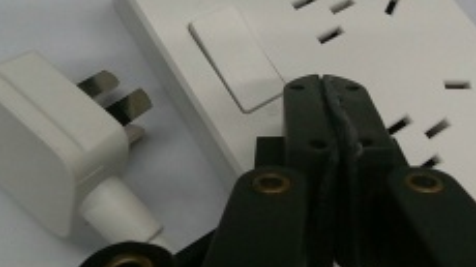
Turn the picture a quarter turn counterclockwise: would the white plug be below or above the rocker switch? below
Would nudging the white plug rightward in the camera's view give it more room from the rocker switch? no
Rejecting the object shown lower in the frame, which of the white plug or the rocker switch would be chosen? the rocker switch
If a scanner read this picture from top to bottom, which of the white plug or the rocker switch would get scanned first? the rocker switch
